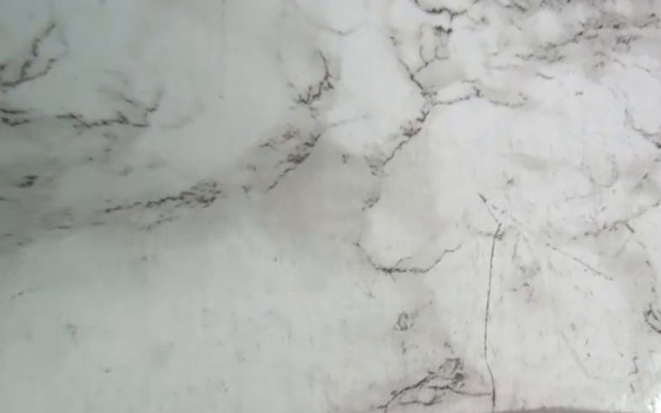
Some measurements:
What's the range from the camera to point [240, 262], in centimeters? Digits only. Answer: 18.0
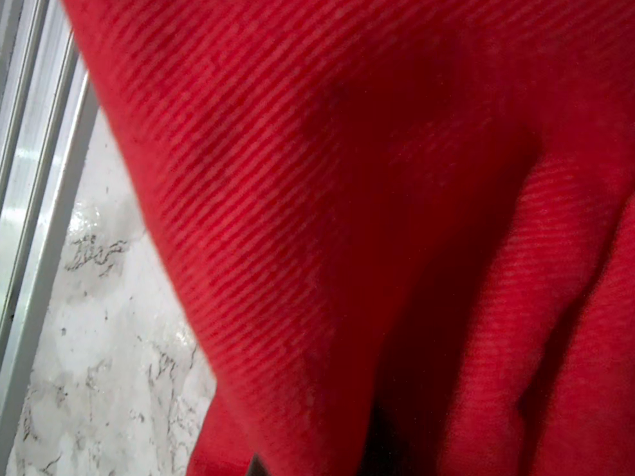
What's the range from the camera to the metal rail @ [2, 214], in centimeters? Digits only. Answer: 19.9
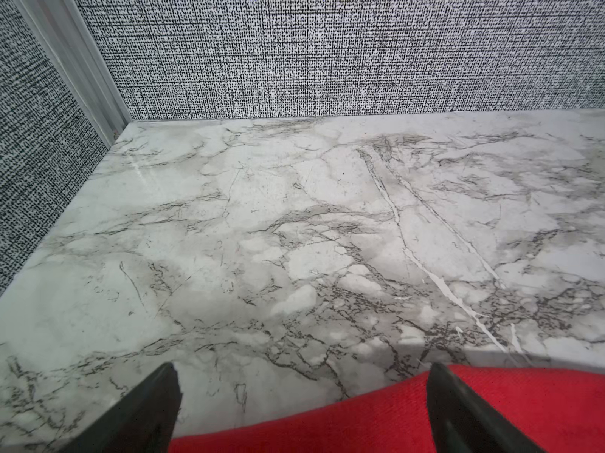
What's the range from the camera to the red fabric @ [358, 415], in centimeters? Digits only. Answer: 13.0
